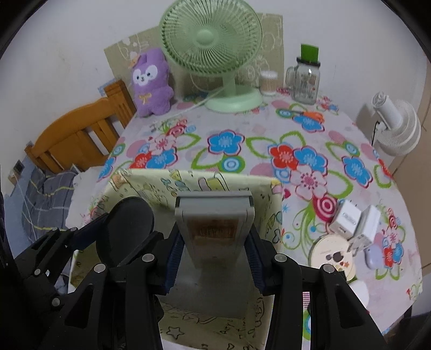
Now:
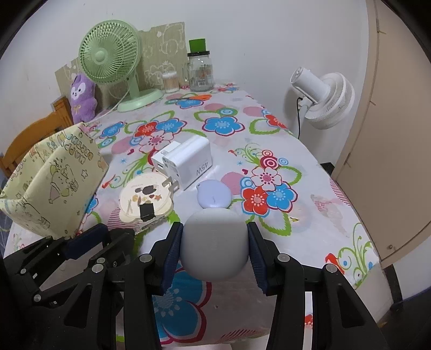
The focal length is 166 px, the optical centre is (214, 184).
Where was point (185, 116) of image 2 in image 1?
[318, 146]
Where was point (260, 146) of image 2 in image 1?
[386, 203]
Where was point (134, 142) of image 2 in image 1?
[281, 176]
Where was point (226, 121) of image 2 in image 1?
[358, 165]
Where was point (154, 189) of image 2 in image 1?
[342, 256]
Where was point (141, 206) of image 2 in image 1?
hidden
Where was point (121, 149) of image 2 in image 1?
hidden
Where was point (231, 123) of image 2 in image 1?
[362, 169]
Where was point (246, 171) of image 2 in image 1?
[383, 232]
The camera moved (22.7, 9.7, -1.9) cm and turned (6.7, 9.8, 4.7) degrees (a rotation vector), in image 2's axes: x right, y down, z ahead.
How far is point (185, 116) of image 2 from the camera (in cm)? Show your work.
In image 1: (318, 146)
Lens distortion: too large to triangulate
Depth: about 35.3 cm
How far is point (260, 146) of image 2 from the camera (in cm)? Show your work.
In image 1: (386, 203)
Lens distortion: too large to triangulate
Depth: about 25.4 cm
